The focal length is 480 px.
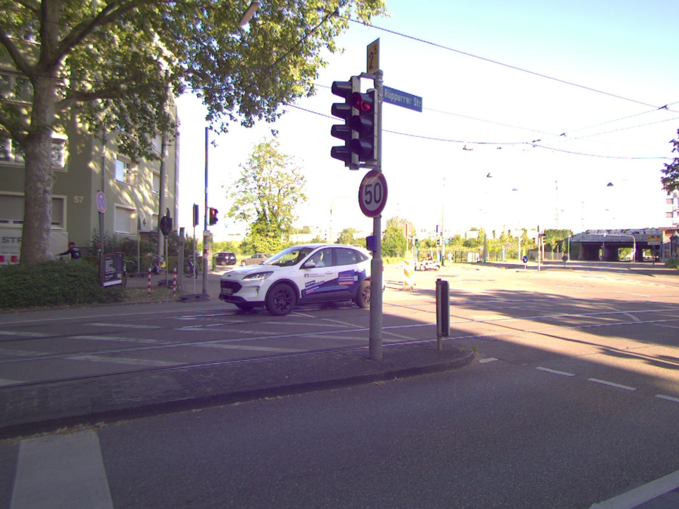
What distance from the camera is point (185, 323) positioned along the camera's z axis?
9.13 m

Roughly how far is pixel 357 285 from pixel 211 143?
978 centimetres

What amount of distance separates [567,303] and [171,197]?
31829 millimetres

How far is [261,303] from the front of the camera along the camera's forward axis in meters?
12.4

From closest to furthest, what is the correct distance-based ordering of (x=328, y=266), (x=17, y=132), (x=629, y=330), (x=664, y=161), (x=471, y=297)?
(x=629, y=330) < (x=328, y=266) < (x=471, y=297) < (x=17, y=132) < (x=664, y=161)

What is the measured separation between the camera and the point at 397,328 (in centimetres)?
872

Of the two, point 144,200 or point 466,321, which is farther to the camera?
point 144,200

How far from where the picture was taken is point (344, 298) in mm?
13930

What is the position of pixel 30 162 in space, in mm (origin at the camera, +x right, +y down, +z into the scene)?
(-9515, -2737, 14827)

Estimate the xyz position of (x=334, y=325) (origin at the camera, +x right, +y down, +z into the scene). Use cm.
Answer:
(-8, 130, 906)

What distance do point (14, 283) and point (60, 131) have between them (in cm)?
1442

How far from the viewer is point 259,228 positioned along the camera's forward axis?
2381 inches

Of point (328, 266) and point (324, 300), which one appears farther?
point (324, 300)

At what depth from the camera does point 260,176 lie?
61014 millimetres

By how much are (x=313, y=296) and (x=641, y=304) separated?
9322 millimetres

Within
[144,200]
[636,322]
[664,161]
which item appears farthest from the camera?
[664,161]

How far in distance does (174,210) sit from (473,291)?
28662 mm

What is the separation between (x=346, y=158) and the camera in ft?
20.0

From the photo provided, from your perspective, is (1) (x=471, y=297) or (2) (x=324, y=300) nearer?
(2) (x=324, y=300)

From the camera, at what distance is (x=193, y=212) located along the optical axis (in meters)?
15.2

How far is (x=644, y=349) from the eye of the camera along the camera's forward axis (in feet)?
23.1

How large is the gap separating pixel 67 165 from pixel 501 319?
2313 cm

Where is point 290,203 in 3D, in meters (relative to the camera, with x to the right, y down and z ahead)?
(-6.28, -6.24, 60.98)
